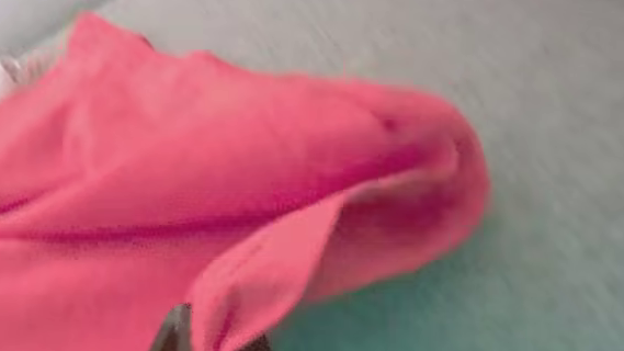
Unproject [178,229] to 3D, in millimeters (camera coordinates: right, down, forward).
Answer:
(-36, 14, 145)

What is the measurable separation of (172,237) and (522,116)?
0.098m

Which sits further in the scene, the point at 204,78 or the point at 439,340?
the point at 204,78

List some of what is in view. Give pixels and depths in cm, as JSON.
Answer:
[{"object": "red fabric", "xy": [115, 211], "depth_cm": 14.2}]

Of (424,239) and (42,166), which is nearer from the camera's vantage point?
(424,239)

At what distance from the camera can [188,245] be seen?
14.1 centimetres

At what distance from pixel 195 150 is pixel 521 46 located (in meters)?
0.101

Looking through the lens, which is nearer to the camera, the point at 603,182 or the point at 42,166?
the point at 603,182

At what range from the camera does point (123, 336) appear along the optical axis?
0.417ft

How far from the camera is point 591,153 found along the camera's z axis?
146 millimetres

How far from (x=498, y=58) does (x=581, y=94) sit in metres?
0.027

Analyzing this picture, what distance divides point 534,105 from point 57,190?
0.139 m

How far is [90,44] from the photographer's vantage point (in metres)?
0.244

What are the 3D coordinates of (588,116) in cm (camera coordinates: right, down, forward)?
(6.7, -1.3, 15.4)

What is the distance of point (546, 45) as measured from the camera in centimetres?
17.6

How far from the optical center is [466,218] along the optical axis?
0.133 m

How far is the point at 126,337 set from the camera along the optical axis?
0.127m

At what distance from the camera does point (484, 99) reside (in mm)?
168
